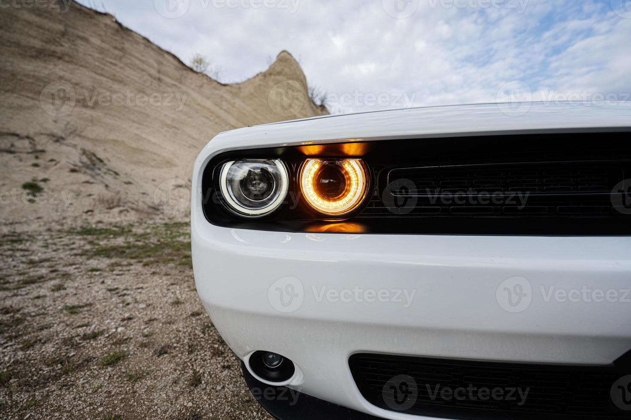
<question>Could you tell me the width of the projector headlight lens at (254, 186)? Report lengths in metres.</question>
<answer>Approx. 0.168 metres</answer>
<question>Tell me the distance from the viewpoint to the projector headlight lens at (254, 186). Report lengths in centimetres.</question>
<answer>Approx. 79.5 centimetres</answer>
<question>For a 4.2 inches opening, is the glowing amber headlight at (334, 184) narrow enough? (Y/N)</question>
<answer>N</answer>
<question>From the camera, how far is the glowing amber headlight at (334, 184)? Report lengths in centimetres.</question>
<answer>Approx. 78.2 centimetres</answer>
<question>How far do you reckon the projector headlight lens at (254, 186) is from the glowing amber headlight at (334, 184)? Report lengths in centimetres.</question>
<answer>Approx. 19.7 centimetres</answer>
